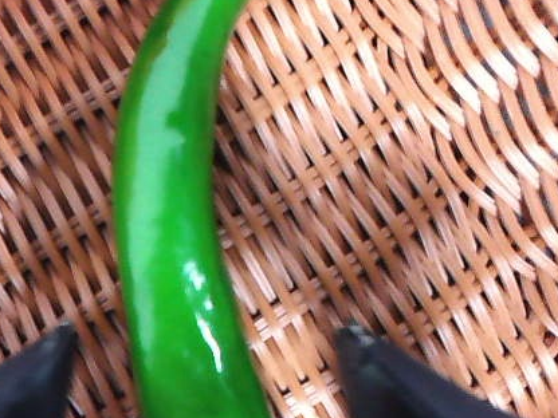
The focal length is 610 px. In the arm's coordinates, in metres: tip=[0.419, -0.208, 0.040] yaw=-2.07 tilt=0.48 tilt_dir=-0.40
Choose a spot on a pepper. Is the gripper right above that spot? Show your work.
Pepper: at (177, 286)
Where the gripper would land: (206, 342)
Offset right in the image ≈ -0.004 m
Offset up in the image ≈ 0.012 m
Image right, in the arm's axes = (cos(yaw), sin(yaw)) = (cos(-2.07), sin(-2.07)) = (-0.479, -0.878)
Image up, in the arm's axes = (-sin(yaw), cos(yaw)) = (0.878, -0.479)
Move = offset right · image right + offset up · image up = -0.004 · (-0.479, -0.878) + 0.012 · (0.878, -0.479) = (0.012, -0.002) m
Target = tip + move = (0.419, -0.208) + (0.012, -0.002) = (0.431, -0.210) m
Distance to move = √(0.012² + (-0.002)²) = 0.012 m
Lined up (within 0.02 m)? 0.012 < 0.02, so yes
